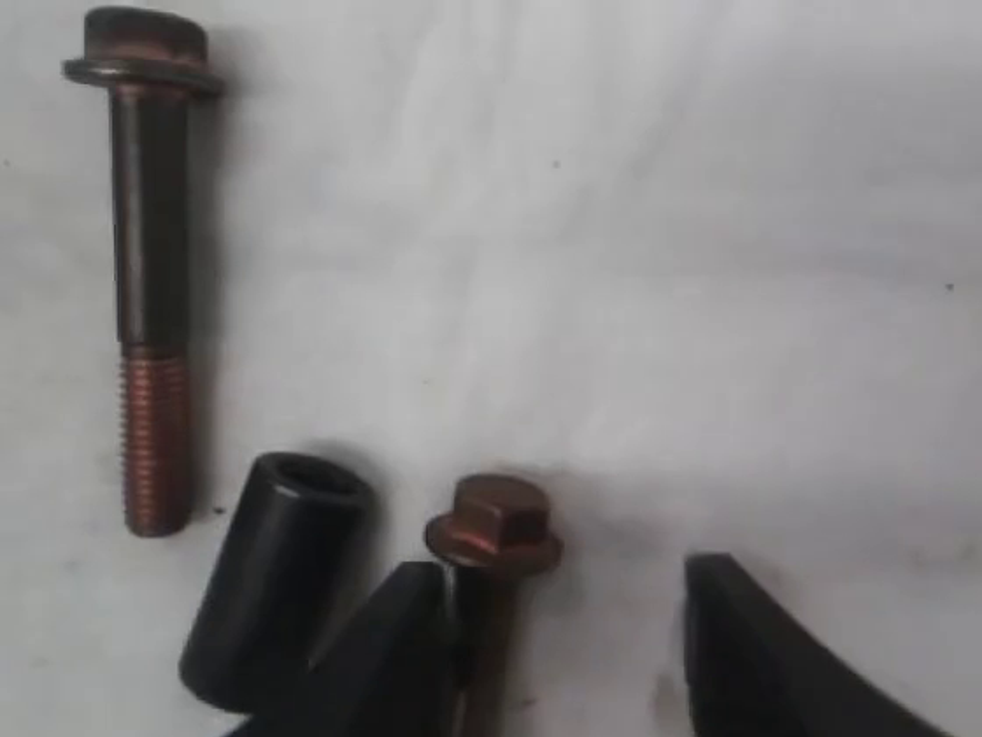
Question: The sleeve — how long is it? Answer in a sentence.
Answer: Lengthwise, the sleeve comes in at around 37 mm.

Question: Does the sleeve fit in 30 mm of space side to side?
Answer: Yes.

